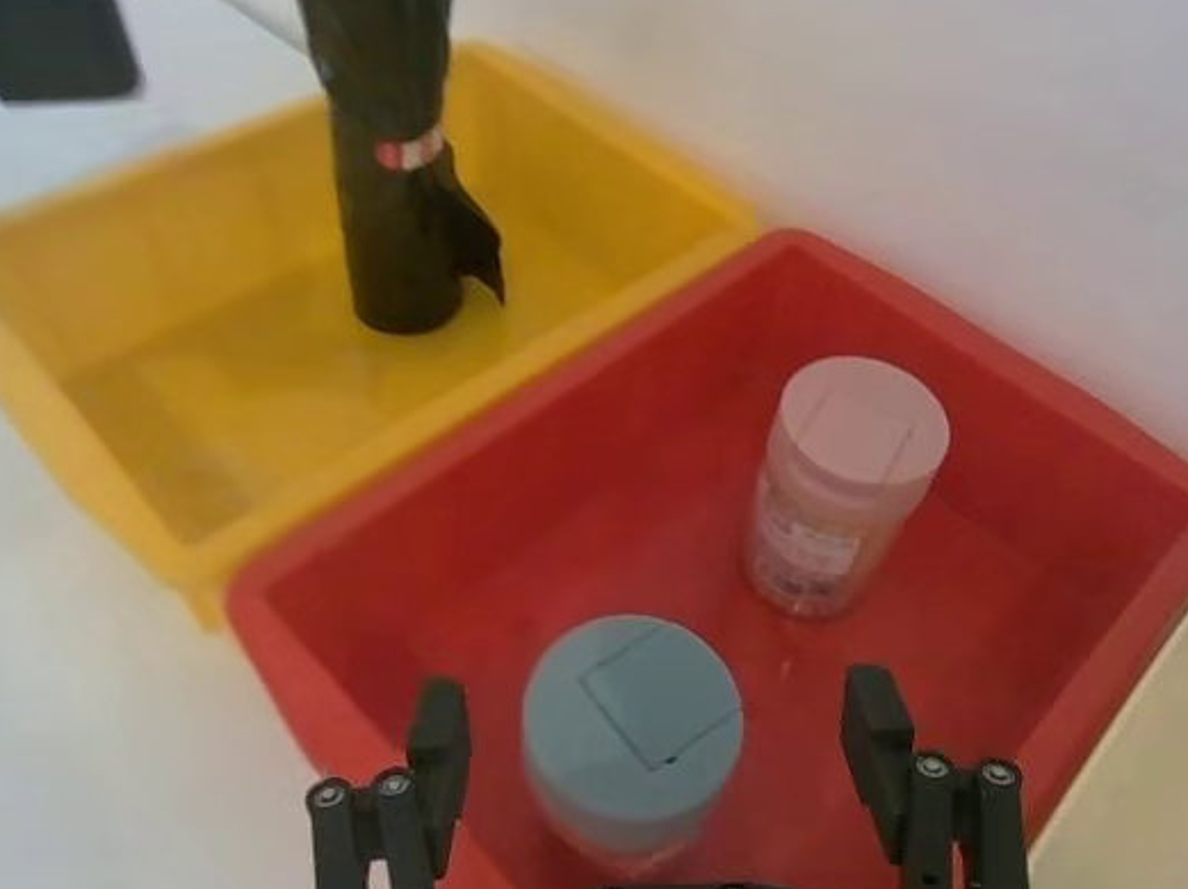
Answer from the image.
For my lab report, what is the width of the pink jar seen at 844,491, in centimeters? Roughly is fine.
5 centimeters
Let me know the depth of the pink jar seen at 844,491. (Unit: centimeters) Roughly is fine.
25 centimeters
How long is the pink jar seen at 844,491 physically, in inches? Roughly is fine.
3 inches
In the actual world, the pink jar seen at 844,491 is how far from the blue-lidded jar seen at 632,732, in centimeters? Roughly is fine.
10 centimeters
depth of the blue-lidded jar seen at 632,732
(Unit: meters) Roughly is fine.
0.19 meters
